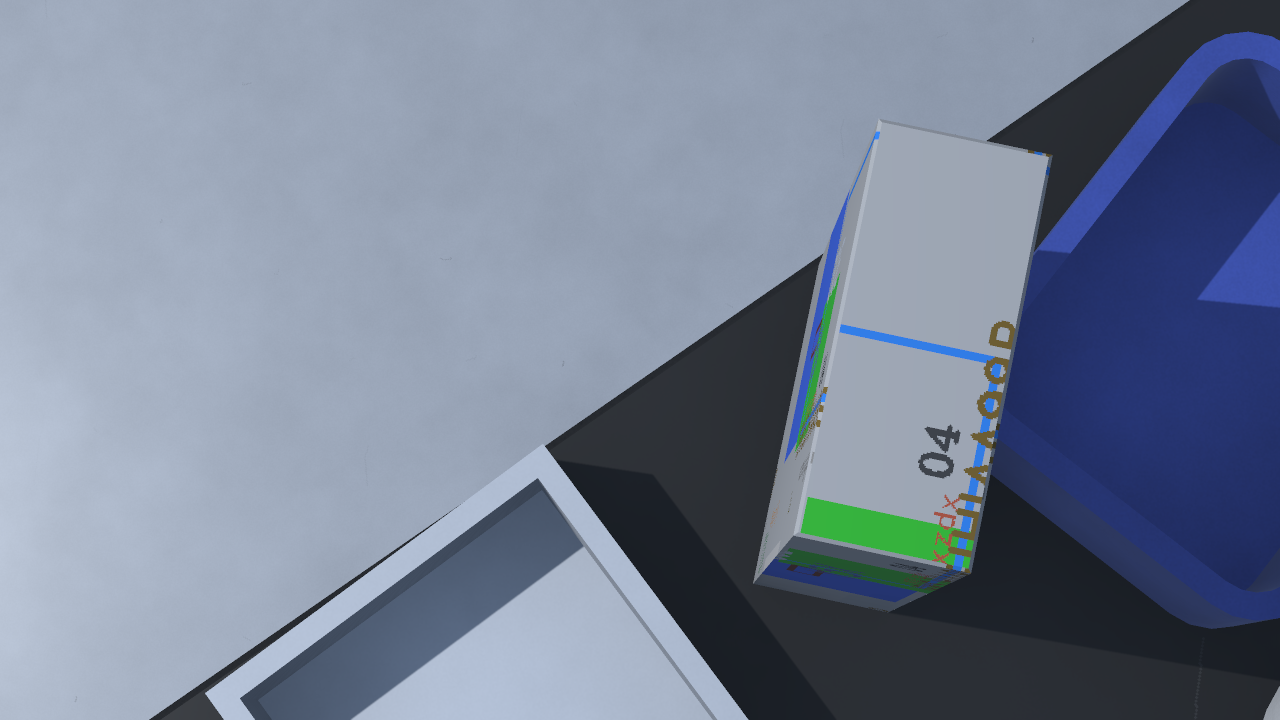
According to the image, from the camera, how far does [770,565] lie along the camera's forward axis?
2.077 ft

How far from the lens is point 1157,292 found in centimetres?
72.0

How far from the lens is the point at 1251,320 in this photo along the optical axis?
0.72 metres

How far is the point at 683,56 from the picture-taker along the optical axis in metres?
1.39

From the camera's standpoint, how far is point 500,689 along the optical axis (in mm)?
704

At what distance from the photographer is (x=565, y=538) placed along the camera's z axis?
2.330 feet

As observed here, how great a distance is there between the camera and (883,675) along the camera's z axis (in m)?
0.71

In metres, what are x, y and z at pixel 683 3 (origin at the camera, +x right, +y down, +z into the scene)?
(0.023, -0.186, 1.395)

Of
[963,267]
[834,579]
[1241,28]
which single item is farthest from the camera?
[1241,28]

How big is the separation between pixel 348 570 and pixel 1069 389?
695 millimetres

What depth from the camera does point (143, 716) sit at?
1.34 meters

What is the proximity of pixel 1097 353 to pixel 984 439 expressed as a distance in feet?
0.61

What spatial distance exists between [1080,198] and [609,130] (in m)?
0.72

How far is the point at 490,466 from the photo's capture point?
136.0 cm

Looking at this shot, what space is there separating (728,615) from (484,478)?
65.7cm

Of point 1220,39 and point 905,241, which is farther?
point 1220,39

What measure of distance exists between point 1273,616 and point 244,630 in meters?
0.78

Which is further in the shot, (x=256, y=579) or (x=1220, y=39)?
(x=256, y=579)

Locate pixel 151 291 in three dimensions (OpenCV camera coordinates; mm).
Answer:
(-251, -35, 1372)

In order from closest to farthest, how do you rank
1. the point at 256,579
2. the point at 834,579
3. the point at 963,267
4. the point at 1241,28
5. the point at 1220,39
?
the point at 963,267
the point at 834,579
the point at 1220,39
the point at 1241,28
the point at 256,579

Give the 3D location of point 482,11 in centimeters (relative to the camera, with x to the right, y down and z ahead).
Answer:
(-8.2, -18.2, 139.3)

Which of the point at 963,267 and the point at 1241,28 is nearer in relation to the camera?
the point at 963,267

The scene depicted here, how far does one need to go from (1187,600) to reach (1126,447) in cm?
5.3
